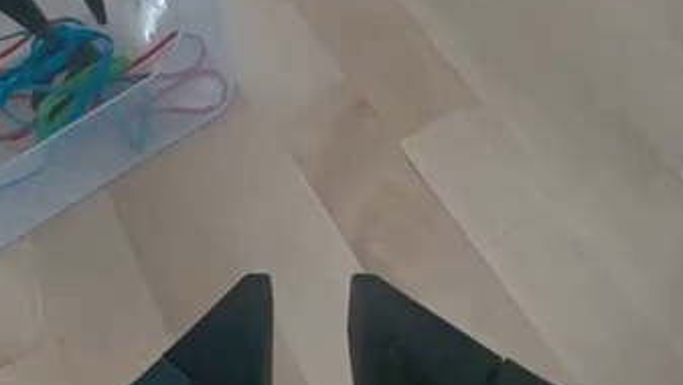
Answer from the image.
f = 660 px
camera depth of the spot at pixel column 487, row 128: 33.2 cm
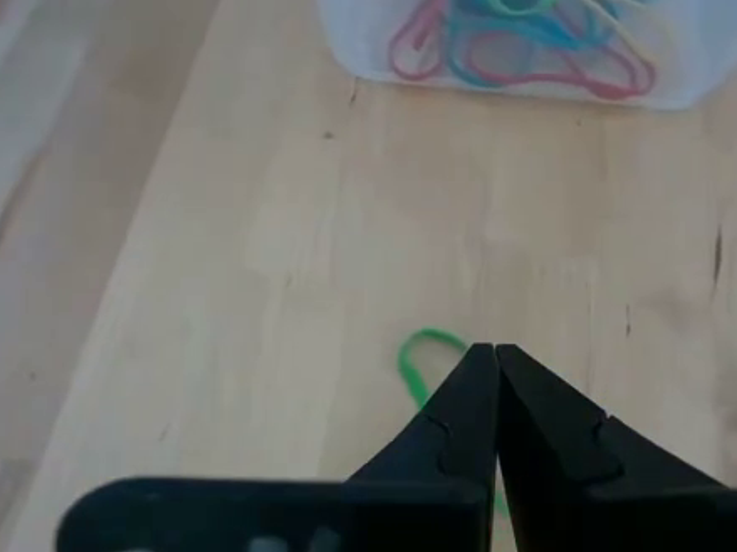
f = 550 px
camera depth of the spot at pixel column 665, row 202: 21.8 cm
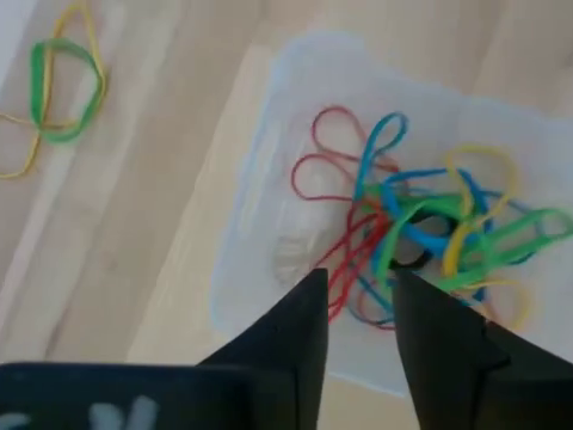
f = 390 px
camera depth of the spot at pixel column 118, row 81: 25.3 cm
